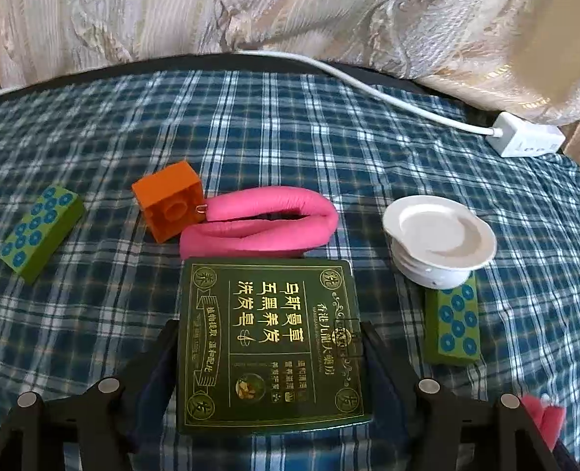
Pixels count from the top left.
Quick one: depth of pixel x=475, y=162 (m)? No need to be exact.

0.24m

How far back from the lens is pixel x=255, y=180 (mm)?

186mm

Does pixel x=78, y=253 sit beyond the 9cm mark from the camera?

Yes

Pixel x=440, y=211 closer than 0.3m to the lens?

Yes

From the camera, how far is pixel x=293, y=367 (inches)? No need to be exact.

4in

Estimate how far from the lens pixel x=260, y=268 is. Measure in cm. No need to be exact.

11cm

